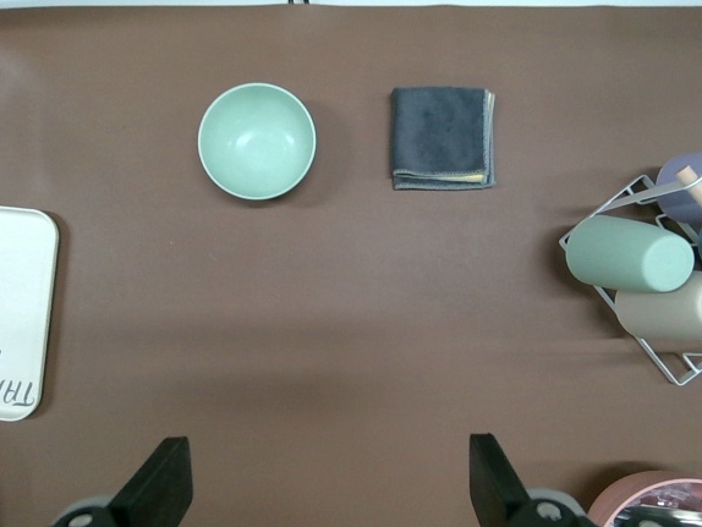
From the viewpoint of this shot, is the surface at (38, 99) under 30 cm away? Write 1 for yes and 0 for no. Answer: 0
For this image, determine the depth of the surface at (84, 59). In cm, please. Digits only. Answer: 61.3
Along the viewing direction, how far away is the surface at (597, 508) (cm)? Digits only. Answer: 51.3
